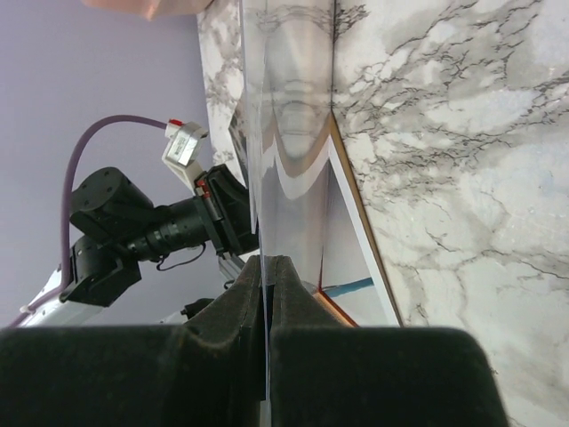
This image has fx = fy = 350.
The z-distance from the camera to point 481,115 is 22.6cm.
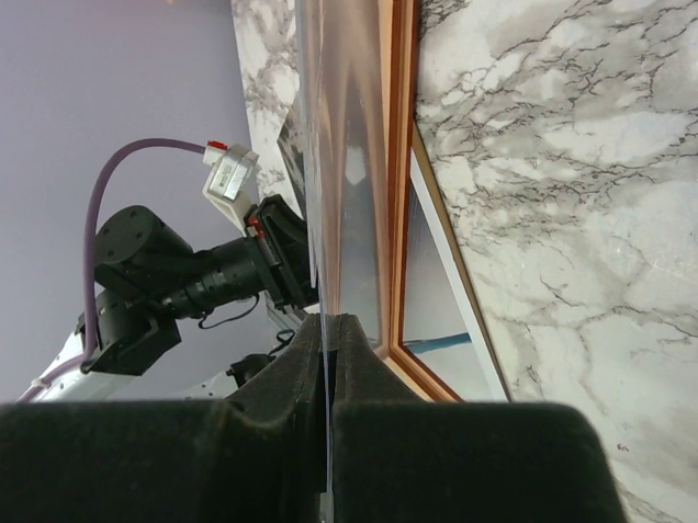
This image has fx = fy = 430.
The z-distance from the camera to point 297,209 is 64.5cm.
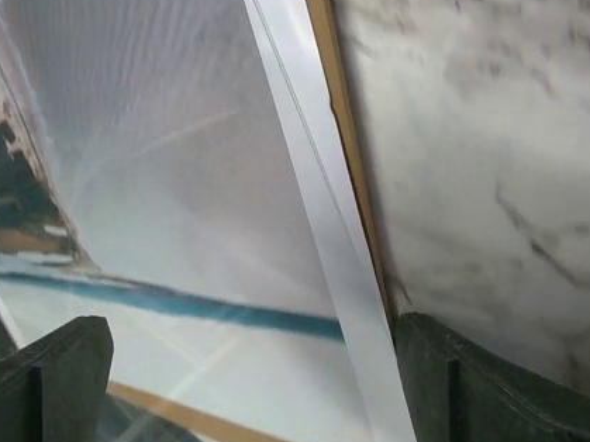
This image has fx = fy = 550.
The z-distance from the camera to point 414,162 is 12.9cm.
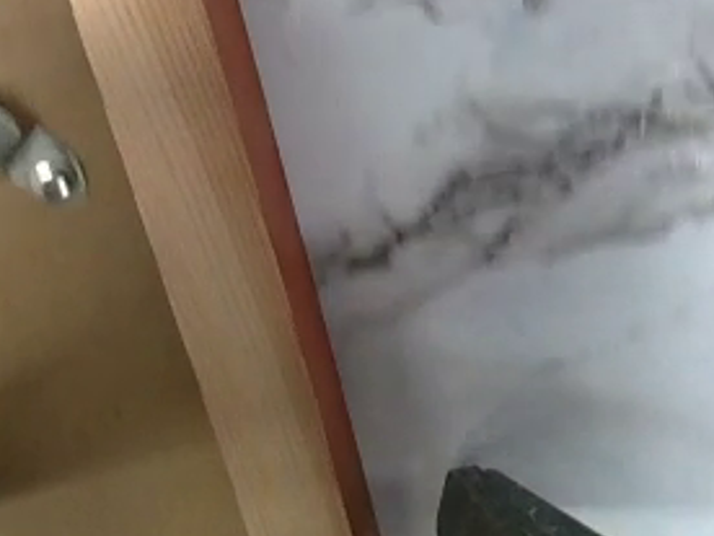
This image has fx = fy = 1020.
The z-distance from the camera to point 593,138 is 13.0cm.
